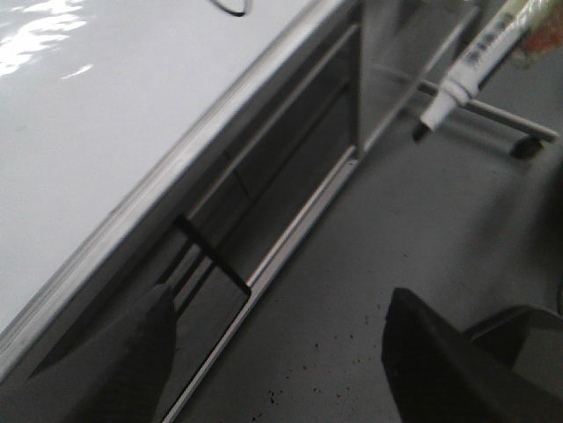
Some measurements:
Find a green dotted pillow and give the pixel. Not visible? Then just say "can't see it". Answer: can't see it
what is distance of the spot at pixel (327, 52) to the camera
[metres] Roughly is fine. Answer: 0.49 m.
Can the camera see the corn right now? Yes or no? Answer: No.
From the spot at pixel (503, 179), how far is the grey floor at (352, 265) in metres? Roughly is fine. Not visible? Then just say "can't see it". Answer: 0.45 m.
